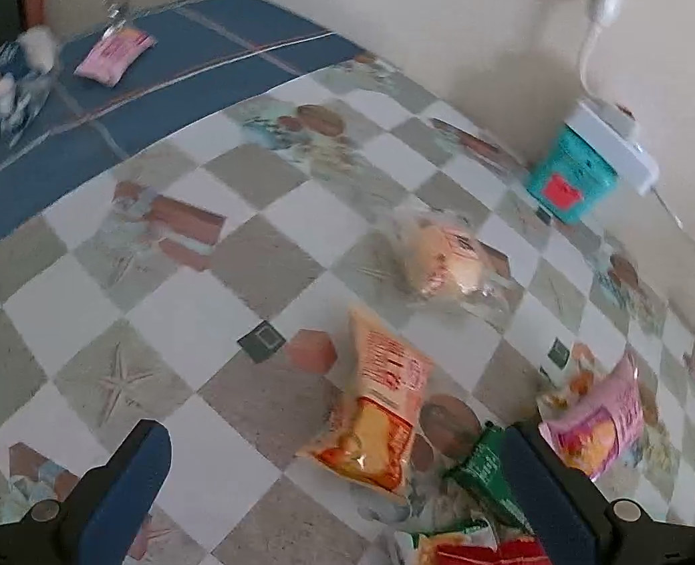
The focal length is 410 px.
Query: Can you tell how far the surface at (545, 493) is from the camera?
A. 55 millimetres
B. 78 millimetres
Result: B.
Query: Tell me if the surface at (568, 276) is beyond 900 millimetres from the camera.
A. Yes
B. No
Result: B.
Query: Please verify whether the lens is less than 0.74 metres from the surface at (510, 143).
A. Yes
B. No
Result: A.
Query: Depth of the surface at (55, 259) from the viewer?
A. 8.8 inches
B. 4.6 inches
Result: A.
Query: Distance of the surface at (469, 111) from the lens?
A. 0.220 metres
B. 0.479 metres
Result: B.
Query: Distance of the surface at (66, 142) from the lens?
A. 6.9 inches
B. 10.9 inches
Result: B.
